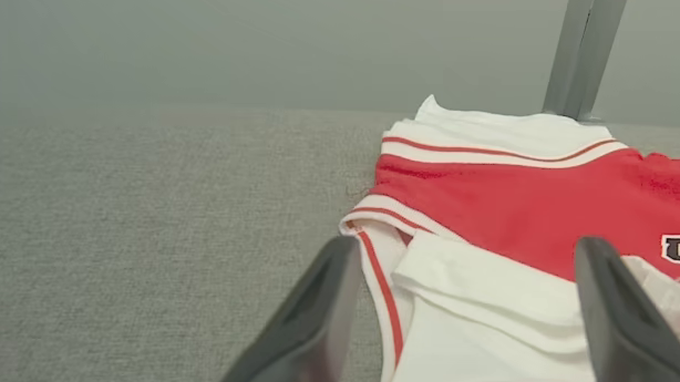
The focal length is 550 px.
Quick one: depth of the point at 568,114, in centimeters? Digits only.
69.9
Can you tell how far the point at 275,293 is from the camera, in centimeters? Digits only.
22.6
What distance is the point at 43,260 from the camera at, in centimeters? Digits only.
24.7
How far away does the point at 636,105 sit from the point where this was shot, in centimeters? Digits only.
69.1
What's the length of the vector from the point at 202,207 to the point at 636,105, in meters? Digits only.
0.637
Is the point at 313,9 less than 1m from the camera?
Yes.
